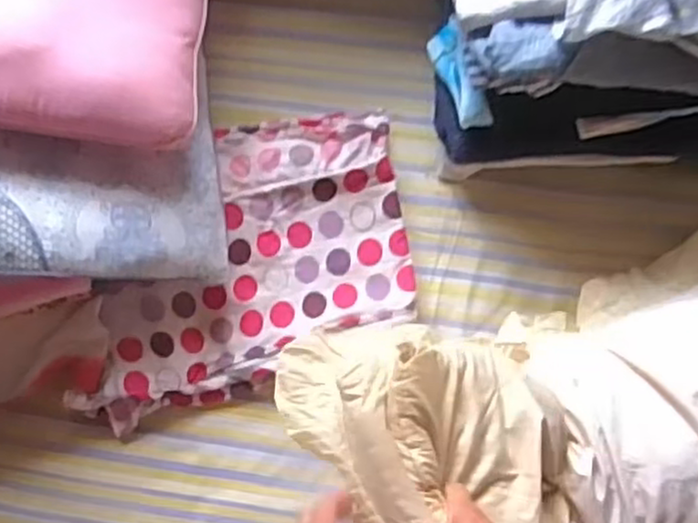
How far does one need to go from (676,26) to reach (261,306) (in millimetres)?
492

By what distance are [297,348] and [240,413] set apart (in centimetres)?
21.7

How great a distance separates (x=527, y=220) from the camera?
0.887 metres

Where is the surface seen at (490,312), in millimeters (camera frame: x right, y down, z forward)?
(161, 65, 879)

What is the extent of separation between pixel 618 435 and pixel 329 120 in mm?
471

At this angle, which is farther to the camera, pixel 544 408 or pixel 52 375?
pixel 52 375

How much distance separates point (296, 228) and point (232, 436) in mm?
263

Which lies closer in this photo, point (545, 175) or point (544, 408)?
point (544, 408)

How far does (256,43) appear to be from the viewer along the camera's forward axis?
92.8 centimetres

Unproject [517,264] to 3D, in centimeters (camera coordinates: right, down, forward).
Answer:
(19.3, 0.8, 89.0)

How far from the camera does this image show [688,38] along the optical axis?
2.314 ft

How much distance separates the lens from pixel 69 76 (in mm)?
700

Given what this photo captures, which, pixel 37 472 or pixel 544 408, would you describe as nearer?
pixel 544 408

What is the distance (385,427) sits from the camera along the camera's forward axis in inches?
24.50

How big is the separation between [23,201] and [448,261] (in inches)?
18.87

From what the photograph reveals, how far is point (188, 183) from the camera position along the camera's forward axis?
31.24 inches

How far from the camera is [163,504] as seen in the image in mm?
843

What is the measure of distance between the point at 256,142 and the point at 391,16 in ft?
0.781

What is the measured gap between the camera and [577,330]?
2.699 ft

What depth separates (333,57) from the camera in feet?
3.076

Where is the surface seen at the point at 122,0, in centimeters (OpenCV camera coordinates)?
(-23.1, -25.9, 74.0)
